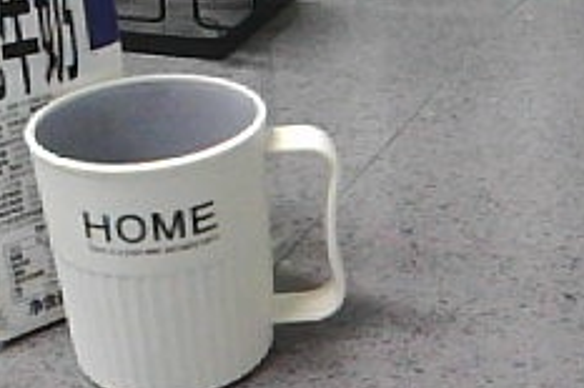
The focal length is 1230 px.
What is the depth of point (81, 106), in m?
0.446
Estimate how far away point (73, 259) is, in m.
0.422
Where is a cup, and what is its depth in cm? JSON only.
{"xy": [124, 264], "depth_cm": 41.4}
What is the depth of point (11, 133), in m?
0.447
